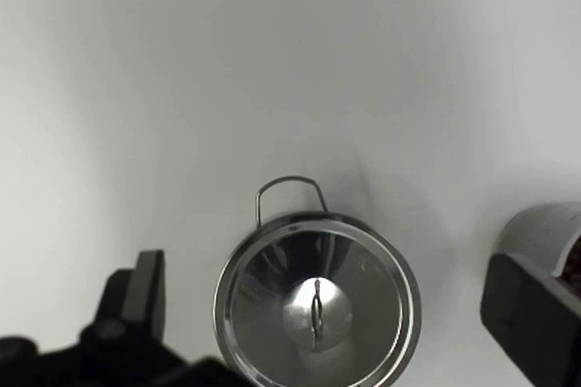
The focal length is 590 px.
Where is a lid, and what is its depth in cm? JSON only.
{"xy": [316, 295], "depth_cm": 30.5}
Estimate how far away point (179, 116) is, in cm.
35.8
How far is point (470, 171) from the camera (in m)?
0.351
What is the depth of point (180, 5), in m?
0.356
